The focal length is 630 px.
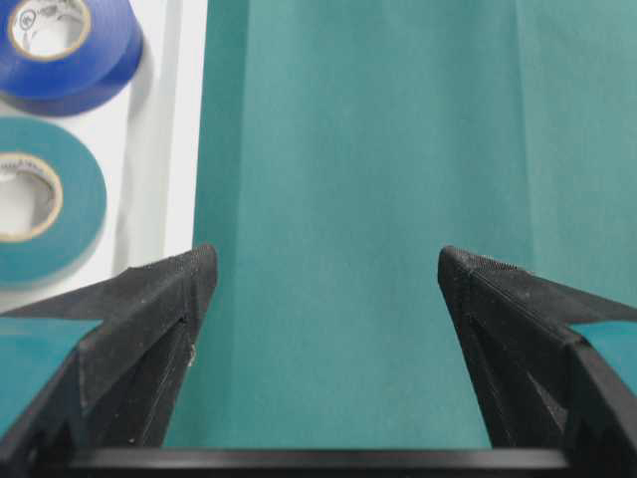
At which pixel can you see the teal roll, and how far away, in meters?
(40,199), 0.271 meters

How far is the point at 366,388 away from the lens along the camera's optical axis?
0.256 metres

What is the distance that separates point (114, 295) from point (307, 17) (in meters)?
0.226

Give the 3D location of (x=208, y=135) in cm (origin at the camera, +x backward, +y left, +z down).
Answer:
(-29.0, 4.6, -4.5)

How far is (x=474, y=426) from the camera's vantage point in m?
0.252

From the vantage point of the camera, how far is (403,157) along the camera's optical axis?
0.943ft

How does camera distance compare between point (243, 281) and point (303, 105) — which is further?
point (303, 105)

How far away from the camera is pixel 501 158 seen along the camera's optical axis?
287mm

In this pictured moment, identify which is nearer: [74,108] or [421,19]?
[74,108]

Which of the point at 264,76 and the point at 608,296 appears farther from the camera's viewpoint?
the point at 264,76

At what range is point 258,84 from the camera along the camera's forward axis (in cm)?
29.8

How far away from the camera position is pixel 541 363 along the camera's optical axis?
10.4 centimetres

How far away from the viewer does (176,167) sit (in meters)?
0.243

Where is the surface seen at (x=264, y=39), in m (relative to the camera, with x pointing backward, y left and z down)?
(-0.305, 0.021, -0.094)

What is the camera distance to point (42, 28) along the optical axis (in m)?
0.296

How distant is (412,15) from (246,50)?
83mm

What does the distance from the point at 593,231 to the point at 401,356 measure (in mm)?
102

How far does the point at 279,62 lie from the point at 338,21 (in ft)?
0.120
